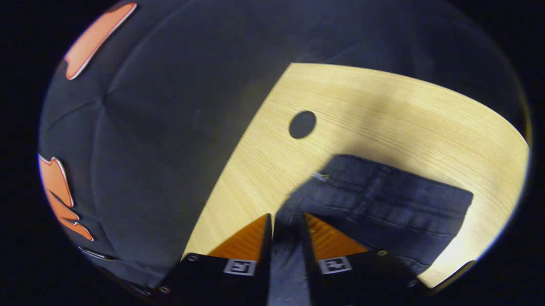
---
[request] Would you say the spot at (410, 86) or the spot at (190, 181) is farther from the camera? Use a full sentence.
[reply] In this photo, of the spot at (410, 86) and the spot at (190, 181), the more distant one is the spot at (190, 181).
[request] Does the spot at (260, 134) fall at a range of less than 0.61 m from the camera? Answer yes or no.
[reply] yes
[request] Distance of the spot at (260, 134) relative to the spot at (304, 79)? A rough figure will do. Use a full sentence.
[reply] Measured in 3D, the distance from the spot at (304, 79) to the spot at (260, 134) is 0.13 m.
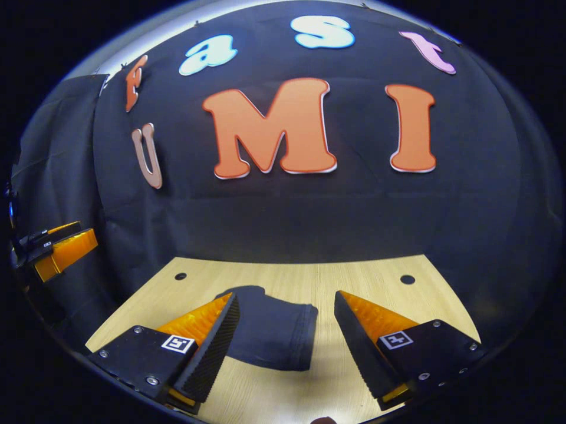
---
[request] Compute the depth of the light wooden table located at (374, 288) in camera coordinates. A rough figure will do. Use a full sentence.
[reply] The light wooden table located at (374, 288) sits 0.44 m from the camera.
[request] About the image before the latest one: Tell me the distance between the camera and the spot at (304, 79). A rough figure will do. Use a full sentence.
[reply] The spot at (304, 79) appears at a camera distance of 0.26 m.
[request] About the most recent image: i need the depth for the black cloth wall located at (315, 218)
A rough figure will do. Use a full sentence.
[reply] The camera's distance to the black cloth wall located at (315, 218) comes out to 0.52 m.
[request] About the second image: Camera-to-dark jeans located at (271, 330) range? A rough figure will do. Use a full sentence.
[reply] The camera's distance to the dark jeans located at (271, 330) comes out to 0.33 m.
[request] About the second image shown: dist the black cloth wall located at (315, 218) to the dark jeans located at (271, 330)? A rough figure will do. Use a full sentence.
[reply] From the black cloth wall located at (315, 218) to the dark jeans located at (271, 330) it is 0.35 m.
